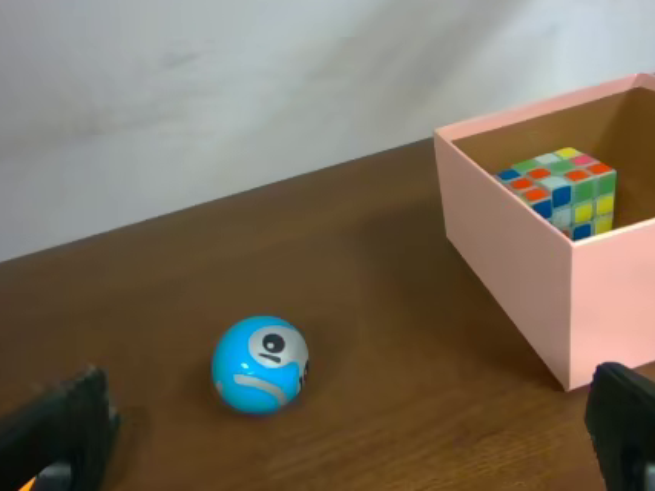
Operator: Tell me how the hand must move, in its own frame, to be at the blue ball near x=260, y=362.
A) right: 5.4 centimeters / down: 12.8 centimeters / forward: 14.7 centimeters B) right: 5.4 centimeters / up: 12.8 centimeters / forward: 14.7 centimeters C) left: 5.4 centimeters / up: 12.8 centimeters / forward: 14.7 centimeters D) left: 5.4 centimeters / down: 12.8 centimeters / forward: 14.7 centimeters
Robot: D) left: 5.4 centimeters / down: 12.8 centimeters / forward: 14.7 centimeters
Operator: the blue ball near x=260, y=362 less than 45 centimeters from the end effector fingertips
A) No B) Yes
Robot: B) Yes
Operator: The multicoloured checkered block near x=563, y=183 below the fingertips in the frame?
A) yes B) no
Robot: B) no
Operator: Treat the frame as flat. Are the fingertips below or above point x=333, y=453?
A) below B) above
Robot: B) above
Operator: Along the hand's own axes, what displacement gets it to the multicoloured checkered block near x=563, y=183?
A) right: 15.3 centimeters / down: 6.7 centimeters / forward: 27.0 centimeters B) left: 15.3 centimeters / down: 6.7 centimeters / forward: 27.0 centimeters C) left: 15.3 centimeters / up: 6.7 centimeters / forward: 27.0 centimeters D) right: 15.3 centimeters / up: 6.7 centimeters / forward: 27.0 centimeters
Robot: A) right: 15.3 centimeters / down: 6.7 centimeters / forward: 27.0 centimeters
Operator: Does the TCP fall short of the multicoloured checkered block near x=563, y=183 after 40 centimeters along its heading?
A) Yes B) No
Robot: B) No
